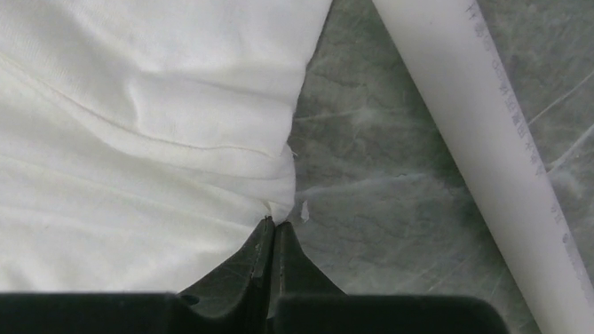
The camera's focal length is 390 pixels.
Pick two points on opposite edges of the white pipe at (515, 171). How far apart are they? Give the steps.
Real size: about 2.5 cm
Opposite edges: (472, 193), (540, 159)
Apparent size = sqrt((540 - 472)^2 + (193 - 159)^2) = 76 px
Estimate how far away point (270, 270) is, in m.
0.095
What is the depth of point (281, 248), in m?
0.110
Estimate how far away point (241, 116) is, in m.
0.136
